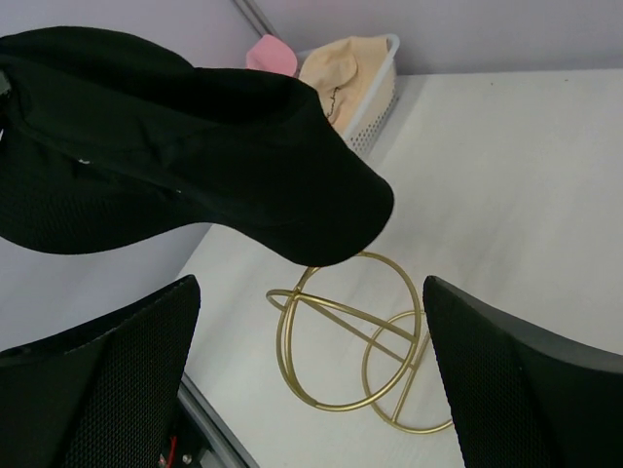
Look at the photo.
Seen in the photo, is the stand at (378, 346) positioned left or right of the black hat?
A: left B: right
B
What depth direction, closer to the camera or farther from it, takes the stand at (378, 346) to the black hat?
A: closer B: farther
A
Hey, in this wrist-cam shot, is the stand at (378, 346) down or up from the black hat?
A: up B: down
B
